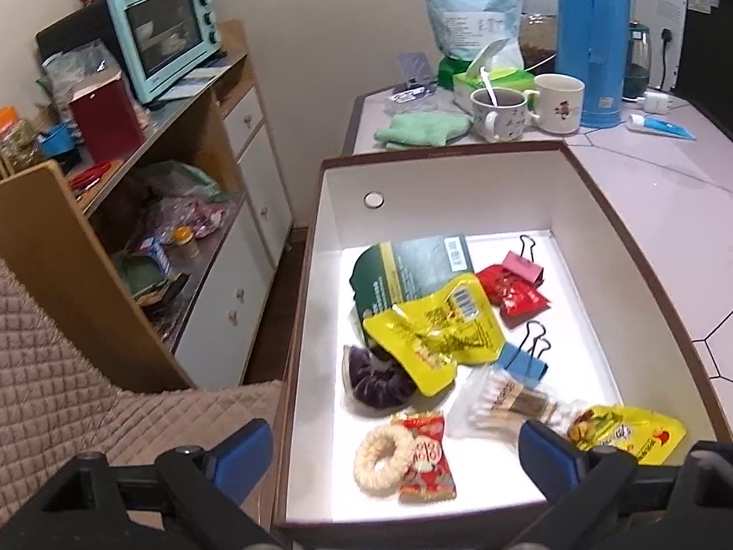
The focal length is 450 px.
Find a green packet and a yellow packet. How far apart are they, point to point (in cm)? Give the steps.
Green packet: at (390, 273), depth: about 40.0 cm
Yellow packet: at (430, 333), depth: about 36.1 cm
Offset in the image plane: about 6.1 cm
Depth offset = 40.0 - 36.1 = 3.9 cm
Straight-line distance = sqrt(offset in the image plane^2 + depth offset^2) = sqrt(6.1^2 + 3.9^2) = 7.2 cm
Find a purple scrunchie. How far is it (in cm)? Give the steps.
Position in the image: (379, 383)
Opposite edges: (348, 370), (412, 395)
Size in the image = sqrt((412 - 348)^2 + (395 - 370)^2) = 69 px
True size: about 5.4 cm
Depth = focal length * true size / size in the image = 450 * 5.4 / 69 = 35.2 cm
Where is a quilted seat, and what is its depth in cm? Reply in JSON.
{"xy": [11, 400], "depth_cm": 52.3}
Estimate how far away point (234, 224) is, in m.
1.136
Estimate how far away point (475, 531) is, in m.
0.211
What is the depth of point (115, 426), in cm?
74.3
